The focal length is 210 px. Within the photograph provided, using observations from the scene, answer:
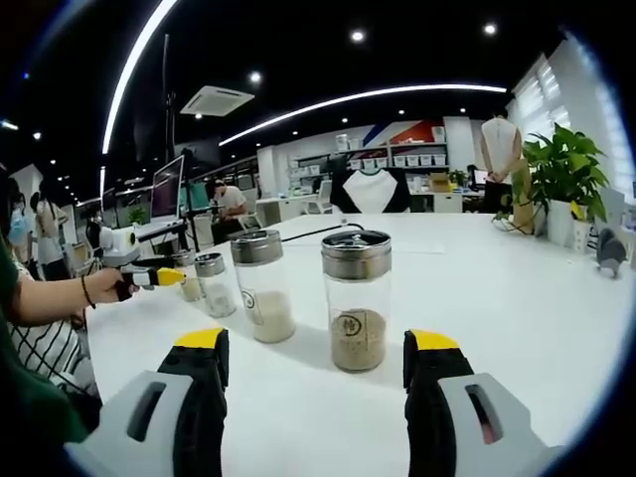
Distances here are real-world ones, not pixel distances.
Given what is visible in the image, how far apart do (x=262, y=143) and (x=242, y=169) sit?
985mm

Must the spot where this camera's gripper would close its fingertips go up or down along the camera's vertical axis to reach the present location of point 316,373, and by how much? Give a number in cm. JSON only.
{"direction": "down", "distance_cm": 7.0}

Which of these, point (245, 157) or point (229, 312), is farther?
point (245, 157)

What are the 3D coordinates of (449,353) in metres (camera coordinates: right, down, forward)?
(0.061, 0.053, 0.071)

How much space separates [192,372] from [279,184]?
6.43m

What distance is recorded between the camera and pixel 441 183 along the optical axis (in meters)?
2.31

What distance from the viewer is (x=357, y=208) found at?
3.837 ft

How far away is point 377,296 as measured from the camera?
145mm

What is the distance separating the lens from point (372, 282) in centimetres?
14.2

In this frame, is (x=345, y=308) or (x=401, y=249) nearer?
(x=345, y=308)

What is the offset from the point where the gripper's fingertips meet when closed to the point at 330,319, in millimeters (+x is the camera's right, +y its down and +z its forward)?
(1, 12, 38)

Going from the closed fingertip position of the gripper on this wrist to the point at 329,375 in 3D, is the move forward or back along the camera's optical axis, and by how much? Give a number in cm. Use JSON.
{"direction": "forward", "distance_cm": 3.5}

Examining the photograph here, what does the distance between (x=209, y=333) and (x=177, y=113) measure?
12.448ft

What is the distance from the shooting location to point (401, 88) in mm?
2669

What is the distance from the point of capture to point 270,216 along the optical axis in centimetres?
389.2

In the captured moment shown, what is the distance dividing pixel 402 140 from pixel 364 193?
168.13 inches

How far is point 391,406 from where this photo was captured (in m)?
0.12

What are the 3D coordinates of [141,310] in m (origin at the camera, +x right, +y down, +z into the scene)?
(-0.330, 0.137, 0.278)

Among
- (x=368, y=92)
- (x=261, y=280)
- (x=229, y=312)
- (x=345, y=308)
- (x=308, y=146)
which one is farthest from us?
(x=308, y=146)

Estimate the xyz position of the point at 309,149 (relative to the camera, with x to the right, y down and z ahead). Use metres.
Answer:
(-0.183, -2.536, 5.617)

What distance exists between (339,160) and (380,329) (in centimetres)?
387.2

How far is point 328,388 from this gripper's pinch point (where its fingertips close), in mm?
76

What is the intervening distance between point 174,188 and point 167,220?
0.419ft

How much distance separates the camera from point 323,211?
3319 millimetres

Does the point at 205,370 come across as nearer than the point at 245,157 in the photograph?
Yes

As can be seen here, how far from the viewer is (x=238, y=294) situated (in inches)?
13.44

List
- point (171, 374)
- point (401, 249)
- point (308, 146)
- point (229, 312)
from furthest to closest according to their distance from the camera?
point (308, 146) > point (401, 249) > point (229, 312) > point (171, 374)
